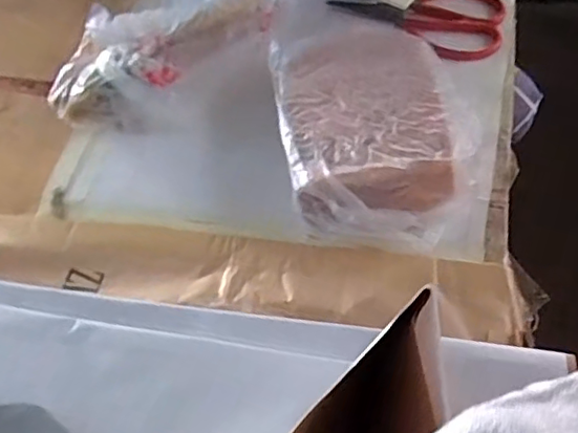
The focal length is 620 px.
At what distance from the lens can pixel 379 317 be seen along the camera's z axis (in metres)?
0.41

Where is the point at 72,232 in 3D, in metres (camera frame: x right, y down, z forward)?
(-0.156, 0.013, 0.487)

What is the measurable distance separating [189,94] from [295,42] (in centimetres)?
9.6

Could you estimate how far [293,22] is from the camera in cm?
53.2

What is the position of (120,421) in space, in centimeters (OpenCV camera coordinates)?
(-9.1, 11.4, 35.5)

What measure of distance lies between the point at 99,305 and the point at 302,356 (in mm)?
129

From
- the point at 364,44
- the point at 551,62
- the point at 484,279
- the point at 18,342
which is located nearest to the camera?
the point at 18,342

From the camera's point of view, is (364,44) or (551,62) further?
(551,62)

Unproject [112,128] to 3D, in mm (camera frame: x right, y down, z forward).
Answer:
(-142, -72, 547)

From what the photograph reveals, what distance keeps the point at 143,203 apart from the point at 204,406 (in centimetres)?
19.0

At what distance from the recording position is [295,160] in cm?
43.9

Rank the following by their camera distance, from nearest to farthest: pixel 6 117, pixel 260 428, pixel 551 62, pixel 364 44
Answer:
pixel 260 428, pixel 364 44, pixel 6 117, pixel 551 62

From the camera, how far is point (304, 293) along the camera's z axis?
428 millimetres

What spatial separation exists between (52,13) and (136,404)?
0.45 m

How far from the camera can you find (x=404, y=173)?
1.360 feet

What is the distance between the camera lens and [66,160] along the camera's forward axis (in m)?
0.52

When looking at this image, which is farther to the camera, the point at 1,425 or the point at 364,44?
the point at 364,44

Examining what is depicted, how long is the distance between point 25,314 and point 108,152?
171 mm

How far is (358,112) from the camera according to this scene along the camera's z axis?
17.75 inches

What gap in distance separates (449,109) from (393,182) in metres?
0.07

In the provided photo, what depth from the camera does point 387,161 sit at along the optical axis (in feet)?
1.37

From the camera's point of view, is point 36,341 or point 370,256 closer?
point 36,341

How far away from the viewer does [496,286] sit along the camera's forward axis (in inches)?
16.72
